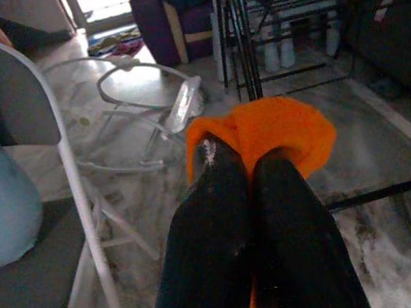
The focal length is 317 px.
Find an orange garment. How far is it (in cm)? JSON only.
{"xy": [270, 128], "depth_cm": 8.7}
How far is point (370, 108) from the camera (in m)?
1.23
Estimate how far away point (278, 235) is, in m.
0.06
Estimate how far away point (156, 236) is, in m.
0.94
